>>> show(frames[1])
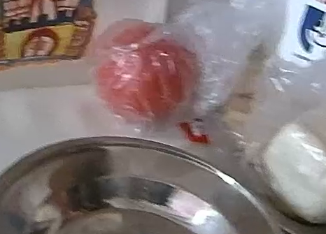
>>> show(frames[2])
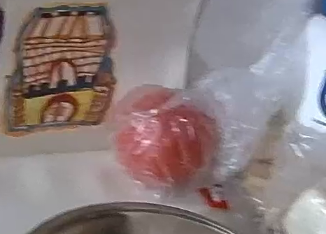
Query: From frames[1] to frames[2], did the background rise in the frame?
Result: no
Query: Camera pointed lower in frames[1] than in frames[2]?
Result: yes
